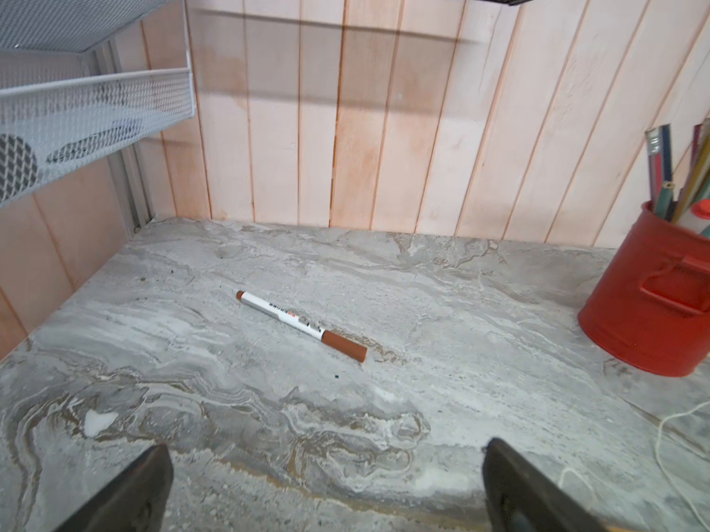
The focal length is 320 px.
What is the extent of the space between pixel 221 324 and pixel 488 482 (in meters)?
0.248

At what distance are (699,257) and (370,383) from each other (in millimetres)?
254

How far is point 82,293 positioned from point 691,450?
20.30 inches

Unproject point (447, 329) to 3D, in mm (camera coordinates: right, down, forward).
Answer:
(88, 58, 316)

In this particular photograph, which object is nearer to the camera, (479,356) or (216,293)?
(479,356)

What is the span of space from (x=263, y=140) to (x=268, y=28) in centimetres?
11.7

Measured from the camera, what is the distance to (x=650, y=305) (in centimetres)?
28.1

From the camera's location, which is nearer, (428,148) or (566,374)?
(566,374)

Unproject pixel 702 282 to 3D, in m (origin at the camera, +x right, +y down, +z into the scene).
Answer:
(0.252, 0.011, 0.258)

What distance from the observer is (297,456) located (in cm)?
19.9

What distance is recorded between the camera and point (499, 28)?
0.399 meters

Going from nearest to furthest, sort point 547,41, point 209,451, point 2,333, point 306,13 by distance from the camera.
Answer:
point 209,451 → point 2,333 → point 306,13 → point 547,41

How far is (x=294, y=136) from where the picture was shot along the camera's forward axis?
0.424 meters

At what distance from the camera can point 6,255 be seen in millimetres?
275

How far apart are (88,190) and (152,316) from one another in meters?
0.218

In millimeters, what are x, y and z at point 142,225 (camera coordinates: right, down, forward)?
(-301, -53, 425)

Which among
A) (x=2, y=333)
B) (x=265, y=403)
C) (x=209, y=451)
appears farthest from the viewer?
(x=2, y=333)

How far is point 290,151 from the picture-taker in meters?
0.432

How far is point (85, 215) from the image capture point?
1.199 feet

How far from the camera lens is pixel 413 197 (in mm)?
484

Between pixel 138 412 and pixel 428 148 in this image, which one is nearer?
pixel 138 412

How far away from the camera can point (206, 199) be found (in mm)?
453

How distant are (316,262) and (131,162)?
0.278 metres
